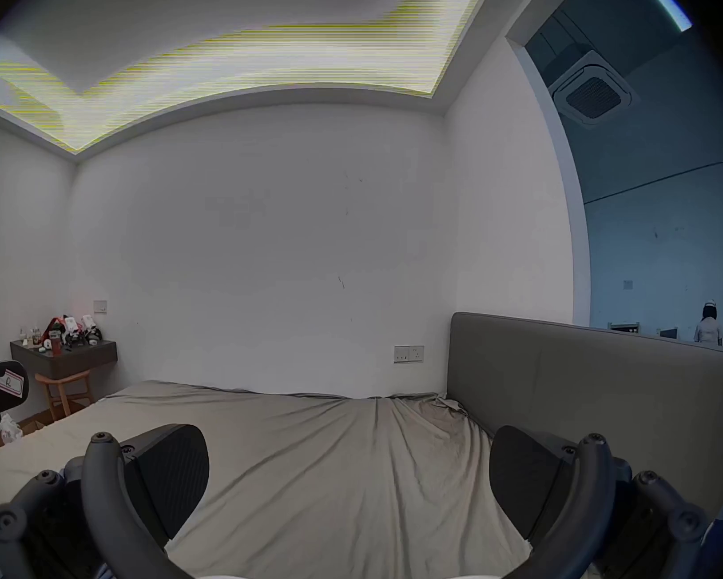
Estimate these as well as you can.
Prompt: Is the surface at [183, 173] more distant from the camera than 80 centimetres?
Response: yes

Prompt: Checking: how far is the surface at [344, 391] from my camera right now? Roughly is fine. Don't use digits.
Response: one hundred thirty-seven centimetres

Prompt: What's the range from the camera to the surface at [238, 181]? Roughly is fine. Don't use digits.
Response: one hundred thirty-three centimetres

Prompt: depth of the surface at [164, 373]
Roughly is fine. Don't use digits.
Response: one hundred twenty-four centimetres

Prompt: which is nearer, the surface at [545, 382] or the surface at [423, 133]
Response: the surface at [545, 382]

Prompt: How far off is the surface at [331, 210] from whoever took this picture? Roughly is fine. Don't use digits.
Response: one hundred thirty-nine centimetres

